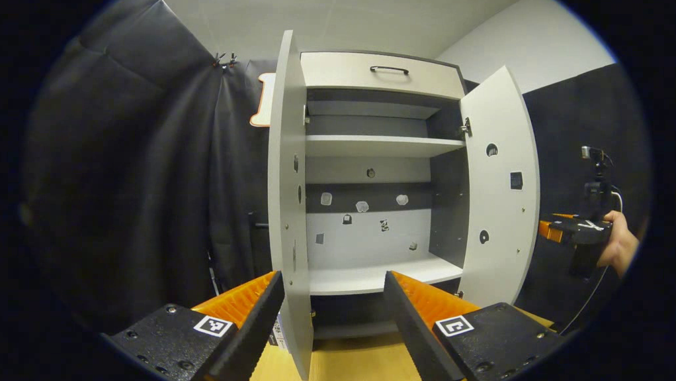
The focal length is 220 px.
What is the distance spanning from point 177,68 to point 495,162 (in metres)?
1.083

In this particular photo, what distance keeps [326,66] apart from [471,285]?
802 millimetres

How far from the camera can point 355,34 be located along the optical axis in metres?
1.691

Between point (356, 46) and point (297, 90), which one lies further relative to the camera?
point (356, 46)

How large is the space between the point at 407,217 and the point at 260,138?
27.37 inches

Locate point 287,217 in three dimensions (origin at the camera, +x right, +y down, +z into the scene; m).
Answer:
(-0.068, 0.042, 0.275)

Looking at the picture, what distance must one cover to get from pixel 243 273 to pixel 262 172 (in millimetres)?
524

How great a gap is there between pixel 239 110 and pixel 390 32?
6.338ft

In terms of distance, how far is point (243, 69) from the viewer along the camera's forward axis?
81.9cm

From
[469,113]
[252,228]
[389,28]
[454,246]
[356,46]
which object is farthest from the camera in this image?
[356,46]

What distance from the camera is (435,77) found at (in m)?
0.511

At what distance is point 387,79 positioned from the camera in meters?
0.504

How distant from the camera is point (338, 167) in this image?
75.5 cm

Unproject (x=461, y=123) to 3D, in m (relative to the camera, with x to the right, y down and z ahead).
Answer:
(0.378, -0.227, 0.537)

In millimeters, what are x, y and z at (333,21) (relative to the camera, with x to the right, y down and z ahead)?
(-34, -1906, 1463)

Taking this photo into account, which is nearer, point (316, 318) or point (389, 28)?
point (316, 318)

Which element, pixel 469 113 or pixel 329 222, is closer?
pixel 469 113

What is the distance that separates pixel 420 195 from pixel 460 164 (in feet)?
0.773

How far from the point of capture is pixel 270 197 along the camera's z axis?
0.234 meters

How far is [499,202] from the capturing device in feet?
1.297

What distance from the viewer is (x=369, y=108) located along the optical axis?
668 mm

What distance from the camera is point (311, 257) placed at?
74.7 cm

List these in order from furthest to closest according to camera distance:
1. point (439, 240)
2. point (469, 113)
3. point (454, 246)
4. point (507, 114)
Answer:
point (439, 240), point (454, 246), point (469, 113), point (507, 114)
